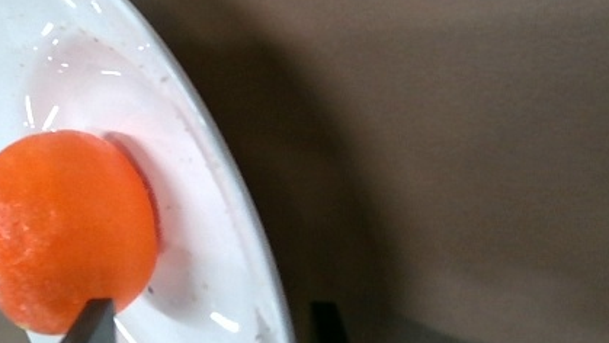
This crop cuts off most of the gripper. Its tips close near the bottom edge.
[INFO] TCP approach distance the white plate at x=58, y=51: 7 cm.
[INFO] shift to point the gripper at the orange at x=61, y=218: 5 cm to the left / 3 cm up.
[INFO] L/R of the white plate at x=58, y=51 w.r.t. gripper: Left.
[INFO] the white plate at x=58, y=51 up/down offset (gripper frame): 8 cm up.
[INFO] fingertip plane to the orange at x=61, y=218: 2 cm.
